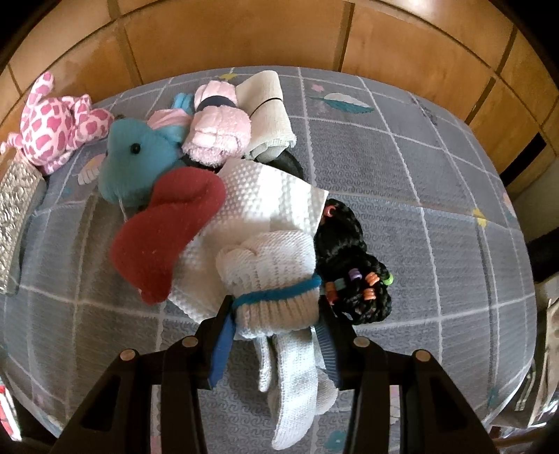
Report the depth value at the spot at (x=246, y=269). Measure in cm. Tell me briefly.

Roughly 10.0 cm from the viewpoint.

Not the pixel distance, the real one: how far is the spot at (x=246, y=269) from the spot at (x=314, y=136) in cm? Tell me briefly.

Close to 16.1 cm.

From where this photo was taken, how far away is the spot at (x=315, y=253) in cm? Answer in a sentence.

It's roughly 11.2 cm from the lens.

